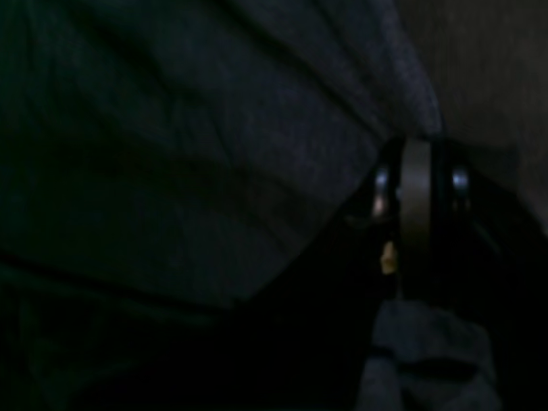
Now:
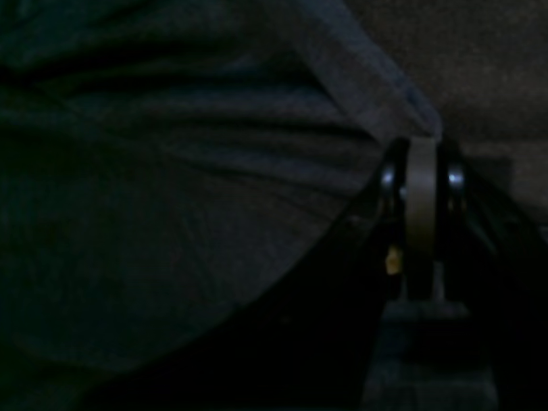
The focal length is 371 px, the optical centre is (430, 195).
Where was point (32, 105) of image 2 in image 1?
out of view
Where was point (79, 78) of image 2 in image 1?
out of view
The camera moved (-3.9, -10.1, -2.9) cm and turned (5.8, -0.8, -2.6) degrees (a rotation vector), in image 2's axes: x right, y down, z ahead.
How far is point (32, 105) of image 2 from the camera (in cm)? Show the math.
Match in image 1: out of view, so can't triangulate
Depth by eye ≈ 12.9 cm
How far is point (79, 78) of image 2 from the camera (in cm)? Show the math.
Match in image 1: out of view, so can't triangulate
Depth by eye ≈ 12.7 cm
